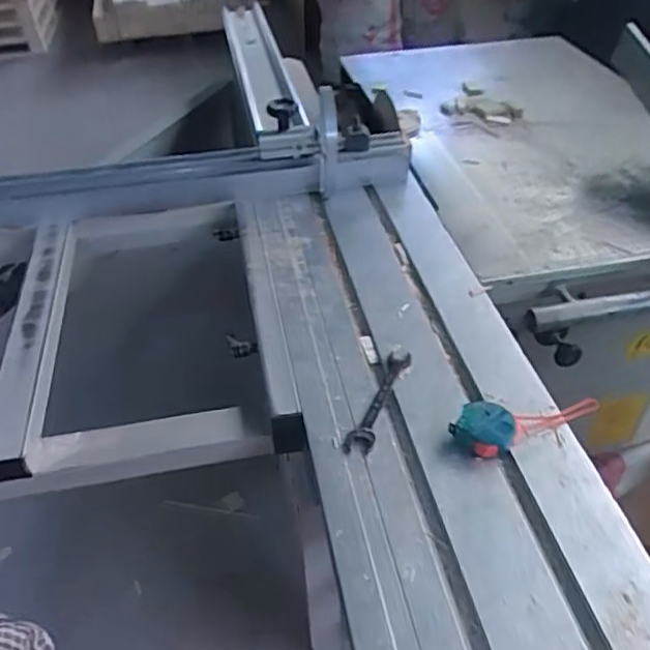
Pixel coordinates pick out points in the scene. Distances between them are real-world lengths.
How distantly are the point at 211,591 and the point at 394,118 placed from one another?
112.4 centimetres

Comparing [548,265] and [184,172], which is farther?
[184,172]

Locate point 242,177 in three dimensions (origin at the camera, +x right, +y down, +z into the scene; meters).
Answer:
(-0.151, -0.271, 1.140)

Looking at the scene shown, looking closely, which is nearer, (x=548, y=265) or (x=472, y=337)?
(x=472, y=337)

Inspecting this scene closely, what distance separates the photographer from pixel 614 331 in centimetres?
134.8

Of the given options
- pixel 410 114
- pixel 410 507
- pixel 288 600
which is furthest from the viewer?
pixel 410 114

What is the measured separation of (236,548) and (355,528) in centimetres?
70.5

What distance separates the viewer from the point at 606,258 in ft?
3.446

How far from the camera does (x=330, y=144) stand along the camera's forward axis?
1.175 metres

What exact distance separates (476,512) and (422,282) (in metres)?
0.431

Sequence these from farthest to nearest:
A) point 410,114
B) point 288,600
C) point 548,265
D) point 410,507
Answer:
1. point 410,114
2. point 288,600
3. point 548,265
4. point 410,507

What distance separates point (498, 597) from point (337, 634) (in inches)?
28.09

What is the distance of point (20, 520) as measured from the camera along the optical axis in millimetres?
1223

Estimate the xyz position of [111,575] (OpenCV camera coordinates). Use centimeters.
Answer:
(-43.3, 50.9, 125.9)

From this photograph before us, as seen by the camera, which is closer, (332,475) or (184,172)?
(332,475)

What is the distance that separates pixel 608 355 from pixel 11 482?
120.7 cm

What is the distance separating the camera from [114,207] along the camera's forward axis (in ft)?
3.804

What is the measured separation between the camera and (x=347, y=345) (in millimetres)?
867

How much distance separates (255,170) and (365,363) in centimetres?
48.1

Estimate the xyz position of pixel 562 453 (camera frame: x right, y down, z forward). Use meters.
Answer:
(0.277, 0.150, 0.725)

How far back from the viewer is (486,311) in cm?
93.3

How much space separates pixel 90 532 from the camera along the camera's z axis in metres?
1.254

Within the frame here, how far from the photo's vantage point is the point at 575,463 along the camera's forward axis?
0.712 metres
